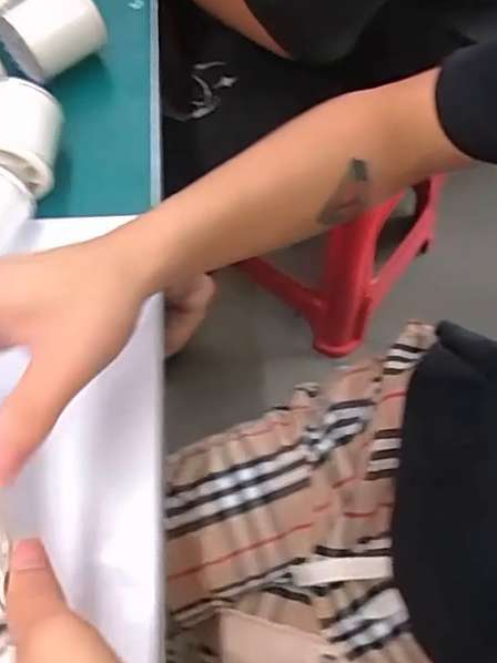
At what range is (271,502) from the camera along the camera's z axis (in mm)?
443

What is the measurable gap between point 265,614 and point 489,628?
0.549 ft

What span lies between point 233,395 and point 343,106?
0.853 m

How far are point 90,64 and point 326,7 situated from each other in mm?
178

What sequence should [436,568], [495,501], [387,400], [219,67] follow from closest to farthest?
[495,501]
[436,568]
[387,400]
[219,67]

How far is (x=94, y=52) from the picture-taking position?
442 millimetres

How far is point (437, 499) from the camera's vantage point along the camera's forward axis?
39.5cm

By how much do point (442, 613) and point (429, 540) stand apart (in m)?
0.048

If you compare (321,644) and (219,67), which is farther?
(219,67)

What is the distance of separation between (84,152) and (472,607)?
0.371m

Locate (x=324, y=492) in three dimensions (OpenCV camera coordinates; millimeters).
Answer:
(52, 112, 448)

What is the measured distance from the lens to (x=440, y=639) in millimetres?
432

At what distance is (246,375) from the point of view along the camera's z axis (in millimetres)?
1183

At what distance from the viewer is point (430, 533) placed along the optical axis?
1.347ft

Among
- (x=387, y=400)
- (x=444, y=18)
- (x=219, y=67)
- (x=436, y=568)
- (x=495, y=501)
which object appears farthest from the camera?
(x=219, y=67)

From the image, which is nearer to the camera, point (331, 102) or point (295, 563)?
point (331, 102)

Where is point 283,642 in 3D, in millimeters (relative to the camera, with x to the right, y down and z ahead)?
(23, 215, 452)

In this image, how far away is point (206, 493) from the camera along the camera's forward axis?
441 mm

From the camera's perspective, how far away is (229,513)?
43.7 centimetres

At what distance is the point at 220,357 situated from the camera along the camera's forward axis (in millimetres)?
1172

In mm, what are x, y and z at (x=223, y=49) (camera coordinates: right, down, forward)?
(-29, -325, 695)

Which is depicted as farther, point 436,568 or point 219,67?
point 219,67

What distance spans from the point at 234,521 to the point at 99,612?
0.150 metres
